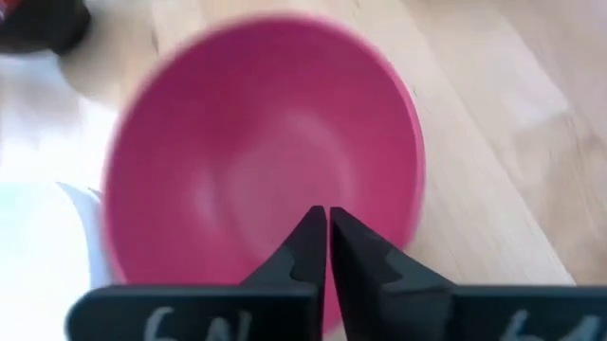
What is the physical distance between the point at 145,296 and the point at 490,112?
200mm

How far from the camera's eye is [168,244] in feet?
0.552

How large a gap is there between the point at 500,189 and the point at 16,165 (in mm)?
392

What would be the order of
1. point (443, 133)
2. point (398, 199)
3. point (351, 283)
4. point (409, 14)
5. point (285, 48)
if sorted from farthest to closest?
1. point (409, 14)
2. point (443, 133)
3. point (285, 48)
4. point (398, 199)
5. point (351, 283)

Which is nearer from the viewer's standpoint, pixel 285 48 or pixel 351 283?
pixel 351 283

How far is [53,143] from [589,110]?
39.8cm

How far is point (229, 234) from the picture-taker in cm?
19.4

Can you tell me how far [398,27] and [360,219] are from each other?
5.34 inches

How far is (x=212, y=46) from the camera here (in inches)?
6.36

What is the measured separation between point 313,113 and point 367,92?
4.9 cm

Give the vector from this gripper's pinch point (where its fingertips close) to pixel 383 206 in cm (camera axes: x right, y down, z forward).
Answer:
(2.8, -0.1, 3.7)

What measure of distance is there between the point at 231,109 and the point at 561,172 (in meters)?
0.189

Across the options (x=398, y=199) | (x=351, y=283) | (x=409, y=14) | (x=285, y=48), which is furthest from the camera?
(x=409, y=14)

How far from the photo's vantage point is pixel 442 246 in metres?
0.169

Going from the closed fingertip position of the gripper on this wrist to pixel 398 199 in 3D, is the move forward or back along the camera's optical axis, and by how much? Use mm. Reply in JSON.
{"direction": "forward", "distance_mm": 24}

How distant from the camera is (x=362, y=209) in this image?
6.47 inches

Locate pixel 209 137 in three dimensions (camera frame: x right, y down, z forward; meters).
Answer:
(-0.059, -0.021, 0.194)

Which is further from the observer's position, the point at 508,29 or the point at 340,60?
the point at 508,29

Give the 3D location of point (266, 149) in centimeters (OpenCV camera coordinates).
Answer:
(-2.4, -1.4, 20.3)

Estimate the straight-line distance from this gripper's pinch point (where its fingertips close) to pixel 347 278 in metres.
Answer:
0.032

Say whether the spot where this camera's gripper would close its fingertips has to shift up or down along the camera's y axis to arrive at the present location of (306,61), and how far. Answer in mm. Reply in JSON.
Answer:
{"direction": "up", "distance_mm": 75}

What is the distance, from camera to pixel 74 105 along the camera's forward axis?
10.95 inches

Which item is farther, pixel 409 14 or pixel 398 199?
pixel 409 14

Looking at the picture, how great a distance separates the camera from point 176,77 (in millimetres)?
167

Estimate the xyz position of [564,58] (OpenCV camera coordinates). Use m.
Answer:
(0.152, -0.065, 0.175)

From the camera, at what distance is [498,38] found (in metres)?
0.188

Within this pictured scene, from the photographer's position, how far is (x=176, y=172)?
0.604 ft
